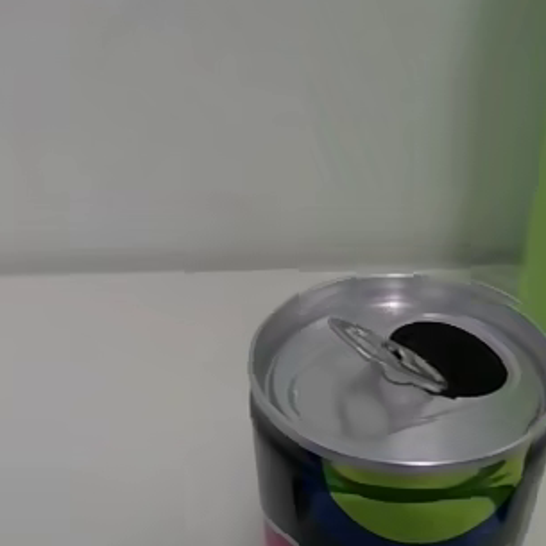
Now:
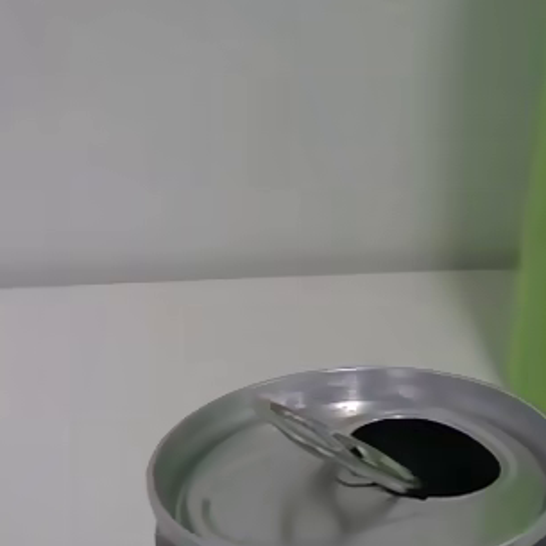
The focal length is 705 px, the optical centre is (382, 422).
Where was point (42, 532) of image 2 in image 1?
[125, 467]
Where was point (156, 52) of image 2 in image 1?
[214, 68]
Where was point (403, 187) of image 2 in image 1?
[419, 189]
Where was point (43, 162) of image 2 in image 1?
[105, 161]
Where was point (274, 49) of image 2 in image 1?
[316, 68]
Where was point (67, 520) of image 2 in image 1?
[146, 457]
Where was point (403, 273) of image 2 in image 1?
[415, 267]
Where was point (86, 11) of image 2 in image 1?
[157, 31]
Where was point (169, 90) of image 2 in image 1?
[222, 100]
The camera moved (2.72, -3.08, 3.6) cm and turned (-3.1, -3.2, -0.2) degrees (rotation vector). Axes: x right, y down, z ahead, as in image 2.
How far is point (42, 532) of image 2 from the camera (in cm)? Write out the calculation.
Match in image 1: (125, 467)
Lens distortion: small
With the camera's turn undone = (125, 467) rotated by (3.1, 3.2, 0.2) degrees = (169, 427)
Shift in x = 169 - 42 = 127 px
Pixels from centre = 169 - 382 = -213 px
Depth = (focal length * move right - pixels from centre * move ahead) / shift = (705 * 2.72 - (-213) * 3.6) / 127 = (1917.6 - (-766.8)) / 127 = 2684.4 / 127 = 21.1 cm
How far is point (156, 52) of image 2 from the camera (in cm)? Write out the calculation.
Match in image 1: (214, 68)
Lens distortion: small
With the camera's turn undone = (214, 68) rotated by (3.1, 3.2, 0.2) degrees = (252, 23)
Shift in x = 252 - 156 = 96 px
Pixels from centre = 252 - 382 = -130 px
Depth = (focal length * move right - pixels from centre * move ahead) / shift = (705 * 2.72 - (-130) * 3.6) / 96 = (1917.6 - (-468)) / 96 = 2385.6 / 96 = 24.8 cm
